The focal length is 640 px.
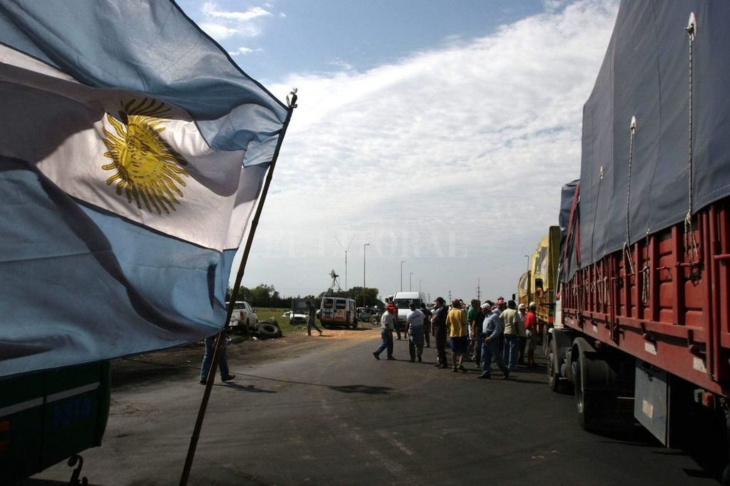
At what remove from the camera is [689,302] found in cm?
414

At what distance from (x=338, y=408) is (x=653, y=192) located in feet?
22.1

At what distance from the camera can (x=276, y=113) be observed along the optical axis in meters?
4.92

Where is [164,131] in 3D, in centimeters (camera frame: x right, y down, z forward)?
(-133, -74, 426)

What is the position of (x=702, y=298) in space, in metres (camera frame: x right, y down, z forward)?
(1.99, 0.33, 3.76)

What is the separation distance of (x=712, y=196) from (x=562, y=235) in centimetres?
968

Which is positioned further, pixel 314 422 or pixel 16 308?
pixel 314 422

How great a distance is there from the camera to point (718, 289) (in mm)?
3510

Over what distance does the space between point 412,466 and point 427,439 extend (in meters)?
1.33

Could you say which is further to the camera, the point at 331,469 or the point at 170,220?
the point at 331,469

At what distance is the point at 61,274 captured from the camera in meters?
3.37

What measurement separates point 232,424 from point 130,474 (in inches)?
102

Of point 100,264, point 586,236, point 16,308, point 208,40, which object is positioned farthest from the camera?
point 586,236

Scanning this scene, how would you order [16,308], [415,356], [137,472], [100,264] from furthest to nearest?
[415,356]
[137,472]
[100,264]
[16,308]

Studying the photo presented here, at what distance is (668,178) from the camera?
441 centimetres

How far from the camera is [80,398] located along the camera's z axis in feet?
14.3

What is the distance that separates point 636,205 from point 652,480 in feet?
9.35

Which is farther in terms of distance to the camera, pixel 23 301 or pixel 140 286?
pixel 140 286

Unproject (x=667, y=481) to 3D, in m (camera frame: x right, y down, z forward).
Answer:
(2.97, 2.34, 6.27)

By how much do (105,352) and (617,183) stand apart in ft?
16.4

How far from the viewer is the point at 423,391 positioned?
1232 cm

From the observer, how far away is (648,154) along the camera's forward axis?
200 inches

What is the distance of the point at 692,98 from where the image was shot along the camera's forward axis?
3.85 metres
